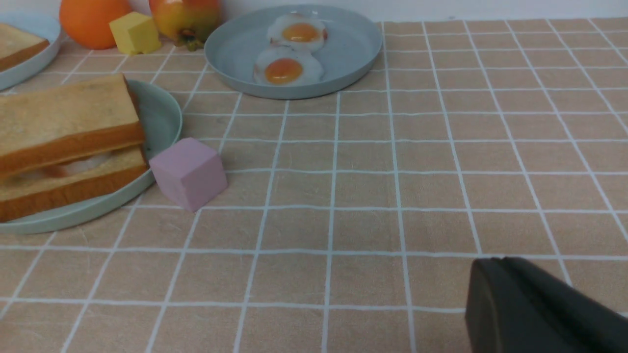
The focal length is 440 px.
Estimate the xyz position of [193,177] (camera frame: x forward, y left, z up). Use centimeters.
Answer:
(30.6, 8.9, 0.5)

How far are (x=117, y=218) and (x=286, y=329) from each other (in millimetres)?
156

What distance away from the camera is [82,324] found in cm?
26.1

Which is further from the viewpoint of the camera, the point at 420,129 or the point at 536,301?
the point at 420,129

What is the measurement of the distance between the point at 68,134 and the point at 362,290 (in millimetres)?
231

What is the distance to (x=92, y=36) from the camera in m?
0.497

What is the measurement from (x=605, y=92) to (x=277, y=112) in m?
0.300

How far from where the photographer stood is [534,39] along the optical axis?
48.7 centimetres

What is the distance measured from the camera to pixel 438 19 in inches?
20.90

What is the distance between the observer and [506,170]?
1.108 feet

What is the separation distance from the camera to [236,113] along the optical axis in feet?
1.357

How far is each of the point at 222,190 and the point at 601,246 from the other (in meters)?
0.260

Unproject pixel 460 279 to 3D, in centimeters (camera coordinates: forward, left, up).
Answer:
(26.9, -8.2, -5.7)

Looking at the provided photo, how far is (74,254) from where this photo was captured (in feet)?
0.982

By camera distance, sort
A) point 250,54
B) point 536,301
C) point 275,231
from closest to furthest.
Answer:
point 536,301 < point 275,231 < point 250,54

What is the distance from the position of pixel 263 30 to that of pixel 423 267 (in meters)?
0.363

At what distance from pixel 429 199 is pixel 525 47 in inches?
10.28

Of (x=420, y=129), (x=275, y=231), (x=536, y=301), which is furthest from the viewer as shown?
(x=420, y=129)

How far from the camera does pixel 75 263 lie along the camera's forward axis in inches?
11.58

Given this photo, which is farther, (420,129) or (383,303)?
(420,129)

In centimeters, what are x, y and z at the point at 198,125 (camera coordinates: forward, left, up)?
(40.1, 11.3, 5.3)

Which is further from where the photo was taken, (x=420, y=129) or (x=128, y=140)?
(x=420, y=129)

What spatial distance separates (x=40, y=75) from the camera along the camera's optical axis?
1.582 feet
